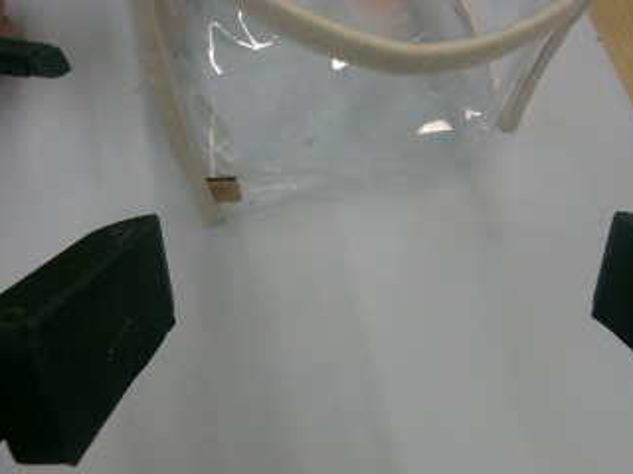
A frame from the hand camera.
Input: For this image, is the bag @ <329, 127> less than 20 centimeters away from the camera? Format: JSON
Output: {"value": false}
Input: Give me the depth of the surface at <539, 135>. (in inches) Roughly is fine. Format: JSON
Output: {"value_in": 12}
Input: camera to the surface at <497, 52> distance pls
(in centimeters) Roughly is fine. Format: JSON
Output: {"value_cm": 10}
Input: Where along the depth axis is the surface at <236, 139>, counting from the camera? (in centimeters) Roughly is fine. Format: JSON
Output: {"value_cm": 32}
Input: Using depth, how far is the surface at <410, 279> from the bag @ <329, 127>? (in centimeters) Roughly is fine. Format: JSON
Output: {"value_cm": 13}
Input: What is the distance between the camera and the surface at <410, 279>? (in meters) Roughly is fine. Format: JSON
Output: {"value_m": 0.29}
